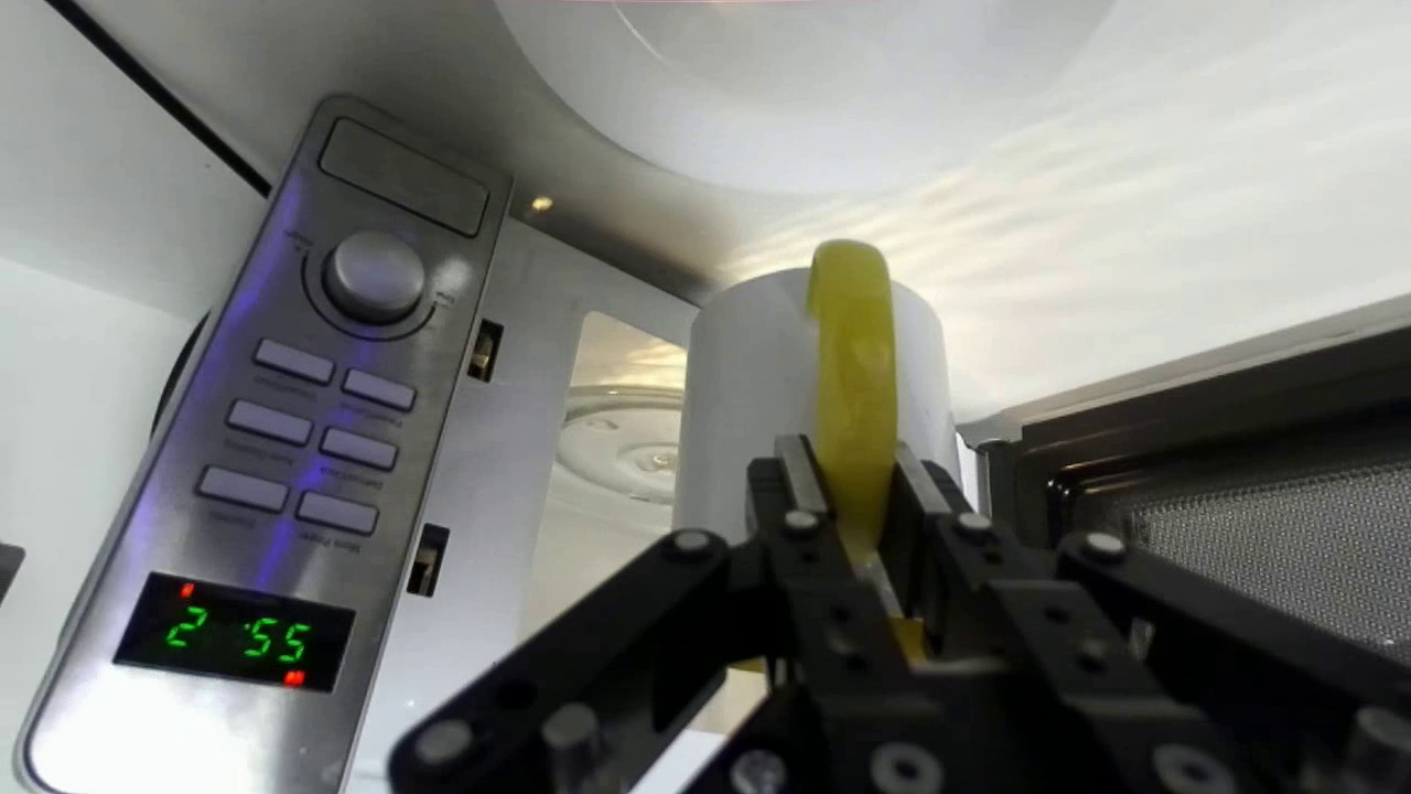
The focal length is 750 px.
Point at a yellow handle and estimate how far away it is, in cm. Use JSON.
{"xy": [850, 282], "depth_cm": 17.0}
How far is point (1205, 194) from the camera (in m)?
0.31
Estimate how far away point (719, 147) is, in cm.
29.3
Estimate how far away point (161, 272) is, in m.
0.45
